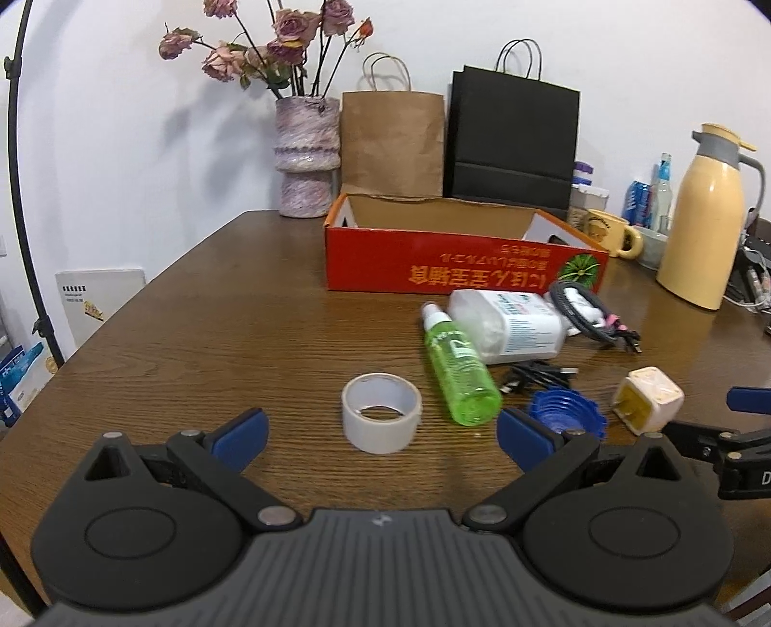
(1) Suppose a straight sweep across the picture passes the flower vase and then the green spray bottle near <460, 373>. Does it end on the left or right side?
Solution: right
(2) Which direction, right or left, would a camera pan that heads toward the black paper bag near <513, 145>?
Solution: right
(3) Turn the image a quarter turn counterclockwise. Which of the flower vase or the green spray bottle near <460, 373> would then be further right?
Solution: the green spray bottle
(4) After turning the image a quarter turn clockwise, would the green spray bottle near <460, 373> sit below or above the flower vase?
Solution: below
